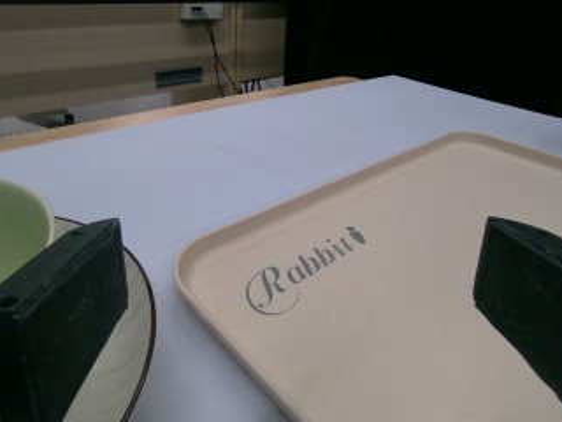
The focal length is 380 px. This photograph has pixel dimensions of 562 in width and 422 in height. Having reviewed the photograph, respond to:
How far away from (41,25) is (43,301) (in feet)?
4.431

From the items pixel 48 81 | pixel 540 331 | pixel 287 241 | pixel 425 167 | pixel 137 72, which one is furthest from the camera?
pixel 137 72

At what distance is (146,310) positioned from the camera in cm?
15.6

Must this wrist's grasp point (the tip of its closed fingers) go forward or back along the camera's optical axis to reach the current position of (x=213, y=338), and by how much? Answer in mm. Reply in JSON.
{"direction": "forward", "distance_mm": 68}

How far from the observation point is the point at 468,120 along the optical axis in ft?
1.659

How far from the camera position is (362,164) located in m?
0.366

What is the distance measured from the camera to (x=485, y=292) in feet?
0.307

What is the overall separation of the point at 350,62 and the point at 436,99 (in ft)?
2.844

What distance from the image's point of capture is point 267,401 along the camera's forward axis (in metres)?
0.157

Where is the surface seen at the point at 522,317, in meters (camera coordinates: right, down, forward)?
(0.050, 0.022, 0.082)

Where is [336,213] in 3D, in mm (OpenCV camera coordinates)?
(40, 2, 282)

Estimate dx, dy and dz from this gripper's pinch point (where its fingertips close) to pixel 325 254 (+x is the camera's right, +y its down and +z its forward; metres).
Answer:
(0.025, 0.019, 0.127)

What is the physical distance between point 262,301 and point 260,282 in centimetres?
1.5

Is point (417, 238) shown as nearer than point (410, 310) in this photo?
No

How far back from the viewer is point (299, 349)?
0.586ft

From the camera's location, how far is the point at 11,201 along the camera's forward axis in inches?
5.78

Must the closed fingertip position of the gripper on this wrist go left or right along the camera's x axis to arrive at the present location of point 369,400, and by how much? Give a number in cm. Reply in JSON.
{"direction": "right", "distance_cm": 3.4}

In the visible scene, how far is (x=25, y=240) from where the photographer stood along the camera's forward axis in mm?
150

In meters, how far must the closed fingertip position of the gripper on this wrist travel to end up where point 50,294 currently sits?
0.067

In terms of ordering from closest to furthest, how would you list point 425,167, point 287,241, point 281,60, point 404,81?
point 287,241 < point 425,167 < point 404,81 < point 281,60

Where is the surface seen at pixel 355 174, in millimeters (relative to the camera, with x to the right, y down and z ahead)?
(61, -30, 318)

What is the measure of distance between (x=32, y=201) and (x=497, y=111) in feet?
1.931

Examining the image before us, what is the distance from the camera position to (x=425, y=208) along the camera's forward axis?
0.987 ft

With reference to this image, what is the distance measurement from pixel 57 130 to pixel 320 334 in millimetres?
399

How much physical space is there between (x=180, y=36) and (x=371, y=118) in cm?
117.1

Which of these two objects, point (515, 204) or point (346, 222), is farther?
point (515, 204)

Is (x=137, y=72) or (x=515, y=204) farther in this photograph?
(x=137, y=72)
